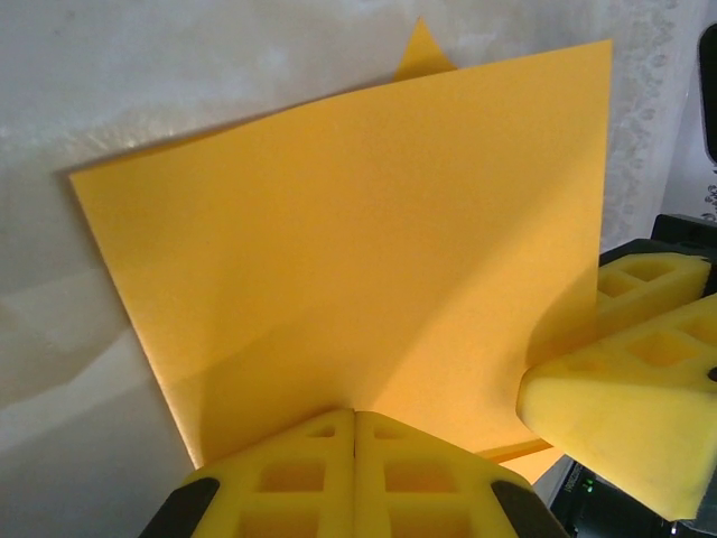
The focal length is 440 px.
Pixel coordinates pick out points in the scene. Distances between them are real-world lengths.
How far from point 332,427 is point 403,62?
0.237 ft

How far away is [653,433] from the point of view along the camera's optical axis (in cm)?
9.0

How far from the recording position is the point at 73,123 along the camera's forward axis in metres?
0.05

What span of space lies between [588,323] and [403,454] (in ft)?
0.22

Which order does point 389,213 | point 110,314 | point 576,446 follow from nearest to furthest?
point 110,314, point 389,213, point 576,446

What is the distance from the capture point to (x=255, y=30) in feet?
0.20

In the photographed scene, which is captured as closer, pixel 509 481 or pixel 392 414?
pixel 509 481

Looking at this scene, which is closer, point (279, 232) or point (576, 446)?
point (279, 232)

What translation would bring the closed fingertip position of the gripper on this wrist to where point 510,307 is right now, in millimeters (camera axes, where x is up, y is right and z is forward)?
(26, 36, 9)

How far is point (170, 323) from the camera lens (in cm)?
5.9

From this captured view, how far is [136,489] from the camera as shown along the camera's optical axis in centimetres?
6.3

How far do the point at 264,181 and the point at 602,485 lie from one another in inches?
17.80

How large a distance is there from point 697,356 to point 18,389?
0.12m

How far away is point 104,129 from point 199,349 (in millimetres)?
31

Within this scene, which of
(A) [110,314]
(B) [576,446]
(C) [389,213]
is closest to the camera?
(A) [110,314]

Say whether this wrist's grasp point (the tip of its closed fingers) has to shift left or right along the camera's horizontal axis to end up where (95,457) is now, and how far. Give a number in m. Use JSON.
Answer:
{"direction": "left", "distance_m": 0.034}

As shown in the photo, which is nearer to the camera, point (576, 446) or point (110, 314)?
point (110, 314)

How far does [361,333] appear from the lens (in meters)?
0.08

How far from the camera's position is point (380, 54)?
0.08 metres

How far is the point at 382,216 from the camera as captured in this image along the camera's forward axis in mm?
79

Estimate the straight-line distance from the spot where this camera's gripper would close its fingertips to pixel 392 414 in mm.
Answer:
9

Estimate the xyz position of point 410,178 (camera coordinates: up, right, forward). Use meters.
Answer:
(0.017, 0.011, 0.079)

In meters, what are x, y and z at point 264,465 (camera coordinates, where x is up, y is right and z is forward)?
(-0.031, -0.014, 0.070)

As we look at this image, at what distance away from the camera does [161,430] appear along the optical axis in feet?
0.21

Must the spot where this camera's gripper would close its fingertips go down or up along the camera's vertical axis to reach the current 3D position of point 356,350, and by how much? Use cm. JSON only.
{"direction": "up", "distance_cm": 1.9}

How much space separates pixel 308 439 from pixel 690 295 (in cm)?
10.9

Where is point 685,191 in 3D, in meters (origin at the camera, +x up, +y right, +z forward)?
(0.099, 0.406, 0.529)
